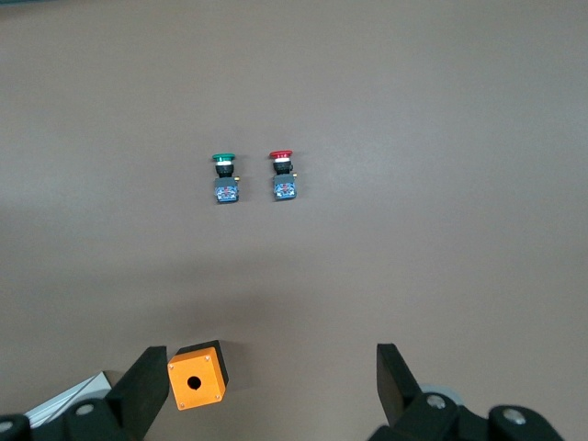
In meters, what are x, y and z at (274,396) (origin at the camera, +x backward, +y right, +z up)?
(-0.631, -0.039, -0.311)

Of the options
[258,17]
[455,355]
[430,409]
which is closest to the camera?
[430,409]

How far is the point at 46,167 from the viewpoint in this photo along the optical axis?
604 millimetres

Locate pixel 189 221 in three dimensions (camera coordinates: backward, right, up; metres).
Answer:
(-0.610, -0.183, 0.000)

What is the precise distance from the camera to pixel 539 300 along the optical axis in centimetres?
61.8

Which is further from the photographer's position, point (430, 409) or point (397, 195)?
point (397, 195)

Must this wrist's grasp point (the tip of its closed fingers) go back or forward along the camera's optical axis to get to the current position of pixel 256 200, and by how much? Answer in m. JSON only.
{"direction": "forward", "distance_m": 0.444}

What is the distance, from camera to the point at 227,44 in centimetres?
59.0

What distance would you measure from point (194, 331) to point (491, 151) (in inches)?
23.64

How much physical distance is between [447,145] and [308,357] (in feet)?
1.441

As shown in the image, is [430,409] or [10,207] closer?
[430,409]

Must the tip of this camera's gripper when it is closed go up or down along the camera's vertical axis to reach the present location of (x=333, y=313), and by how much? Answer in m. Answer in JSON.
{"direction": "down", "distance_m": 0.101}

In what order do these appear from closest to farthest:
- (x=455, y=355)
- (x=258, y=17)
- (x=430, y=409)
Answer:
(x=430, y=409) → (x=258, y=17) → (x=455, y=355)

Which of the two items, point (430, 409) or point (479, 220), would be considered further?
point (479, 220)

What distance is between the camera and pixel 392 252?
613 mm

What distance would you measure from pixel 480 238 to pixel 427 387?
276 millimetres

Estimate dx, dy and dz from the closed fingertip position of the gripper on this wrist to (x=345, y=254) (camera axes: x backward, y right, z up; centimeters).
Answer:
(-45.0, 9.6, 0.3)

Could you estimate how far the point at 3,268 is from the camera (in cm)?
61.5

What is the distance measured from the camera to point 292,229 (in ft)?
2.006

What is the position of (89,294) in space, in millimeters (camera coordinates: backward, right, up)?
(-618, -362, -127)

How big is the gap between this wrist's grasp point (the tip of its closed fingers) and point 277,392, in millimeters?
527

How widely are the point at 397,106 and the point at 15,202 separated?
67.5cm

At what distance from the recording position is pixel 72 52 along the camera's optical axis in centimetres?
59.2

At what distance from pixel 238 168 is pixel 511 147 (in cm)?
46.6

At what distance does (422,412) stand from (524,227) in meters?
0.624

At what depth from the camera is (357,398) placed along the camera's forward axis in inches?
24.85

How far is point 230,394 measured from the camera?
0.630 m
